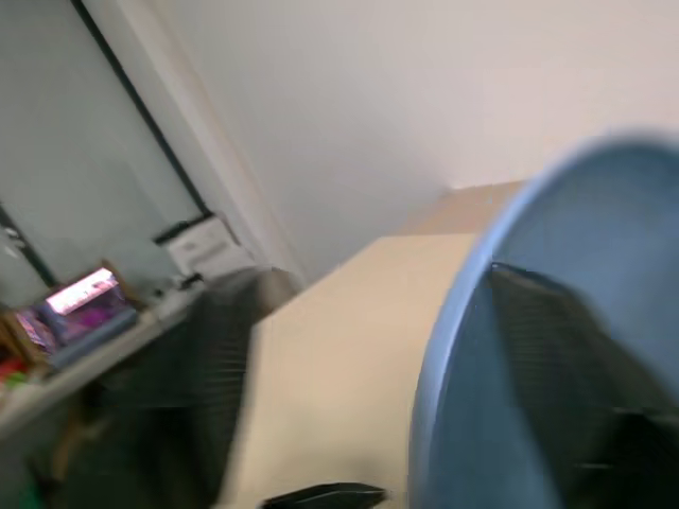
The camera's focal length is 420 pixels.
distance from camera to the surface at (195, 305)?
The surface at (195, 305) appears at a camera distance of 7.8 cm.
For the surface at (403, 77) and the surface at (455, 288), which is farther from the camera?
From the camera's viewpoint, the farther of the surface at (403, 77) and the surface at (455, 288) is the surface at (403, 77).
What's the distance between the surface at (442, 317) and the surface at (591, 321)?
A straight line from the surface at (442, 317) to the surface at (591, 321) would be 2.7 cm long.
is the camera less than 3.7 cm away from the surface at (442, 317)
No.
